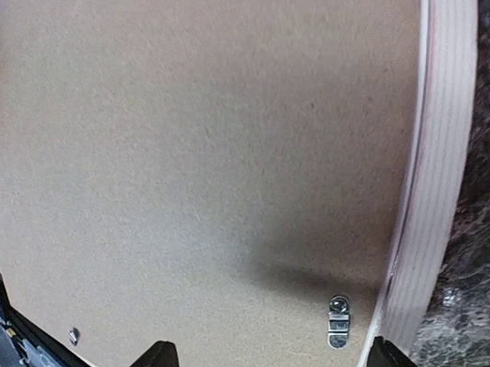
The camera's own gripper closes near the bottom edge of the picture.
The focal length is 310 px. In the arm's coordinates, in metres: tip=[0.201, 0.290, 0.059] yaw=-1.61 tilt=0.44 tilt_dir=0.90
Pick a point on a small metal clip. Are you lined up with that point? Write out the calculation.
Small metal clip: at (339, 319)
Spot straight below the gripper: (303, 309)
Error right in the image: about 0.016 m
Error up in the image: about -0.001 m
Image right, in the arm's axes = (cos(yaw), sin(yaw)) = (cos(-1.61), sin(-1.61)) = (-0.039, -0.999)
Image up, in the arm's axes = (-sin(yaw), cos(yaw)) = (0.999, -0.039)
Move = error right * image right + error up * image up = 0.016 * (-0.039, -0.999) + (-0.001) * (0.999, -0.039) = (-0.002, -0.016) m
Target = tip + move = (0.201, 0.290) + (-0.002, -0.016) = (0.199, 0.274) m
Distance to move = sqrt((-0.002)^2 + (-0.016)^2) = 0.016 m
Lined up (within 0.02 m)? 0.016 < 0.02, so yes
